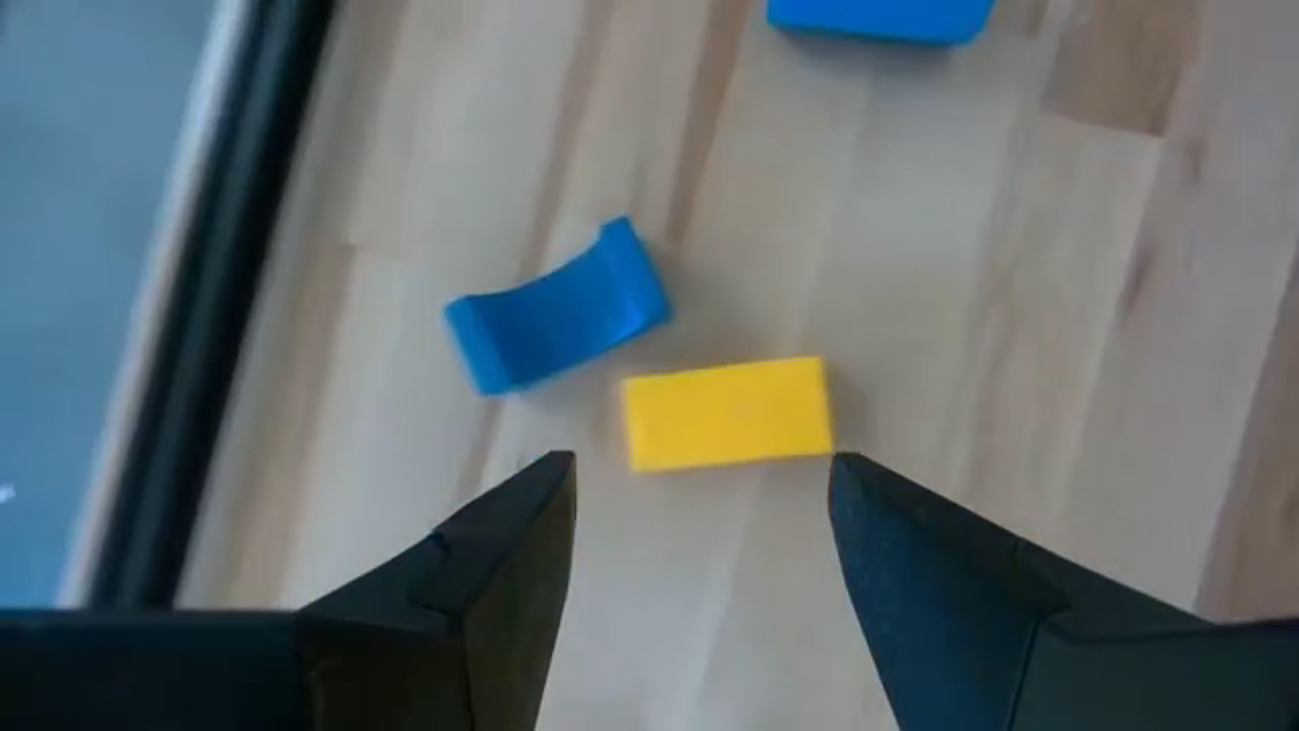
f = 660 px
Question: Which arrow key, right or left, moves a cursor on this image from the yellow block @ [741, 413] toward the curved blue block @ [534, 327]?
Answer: Left.

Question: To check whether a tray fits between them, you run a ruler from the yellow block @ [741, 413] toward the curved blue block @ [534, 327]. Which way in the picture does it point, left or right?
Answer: Left.

